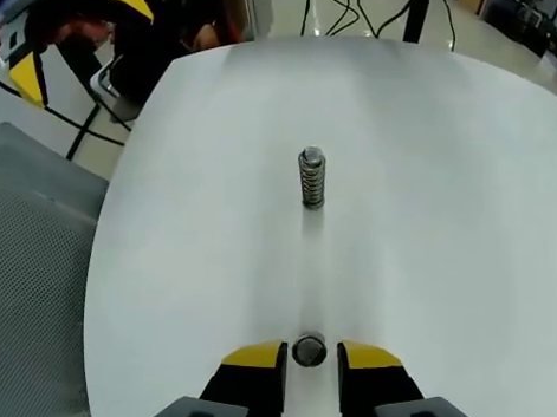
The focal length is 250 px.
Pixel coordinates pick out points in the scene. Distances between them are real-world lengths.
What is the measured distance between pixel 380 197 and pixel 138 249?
0.21 m

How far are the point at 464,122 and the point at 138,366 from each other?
0.40m

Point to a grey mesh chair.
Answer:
(25, 301)

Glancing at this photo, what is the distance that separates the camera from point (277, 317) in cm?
15.6

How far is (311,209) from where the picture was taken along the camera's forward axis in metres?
0.19

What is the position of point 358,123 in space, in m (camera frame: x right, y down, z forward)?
(0.074, -0.083, 0.221)

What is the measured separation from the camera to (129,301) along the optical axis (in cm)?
17.5

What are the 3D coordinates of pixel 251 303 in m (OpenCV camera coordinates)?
(-0.020, 0.064, 0.163)

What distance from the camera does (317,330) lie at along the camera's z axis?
0.15m

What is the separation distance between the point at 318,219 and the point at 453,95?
0.24 meters

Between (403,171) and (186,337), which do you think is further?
(403,171)

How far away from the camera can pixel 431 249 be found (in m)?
0.16

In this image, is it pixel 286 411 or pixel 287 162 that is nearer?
pixel 286 411

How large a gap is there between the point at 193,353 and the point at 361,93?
28.7cm

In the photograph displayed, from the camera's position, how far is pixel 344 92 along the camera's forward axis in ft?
0.80

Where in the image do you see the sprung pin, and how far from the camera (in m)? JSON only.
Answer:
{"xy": [311, 175], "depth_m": 0.145}

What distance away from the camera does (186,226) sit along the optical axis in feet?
0.65

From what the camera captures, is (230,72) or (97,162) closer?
(230,72)

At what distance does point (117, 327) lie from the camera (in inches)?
6.54
